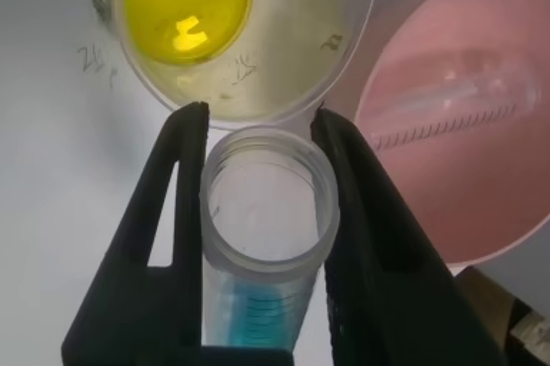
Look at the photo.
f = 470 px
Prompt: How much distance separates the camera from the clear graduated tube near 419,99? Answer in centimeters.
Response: 26 centimeters

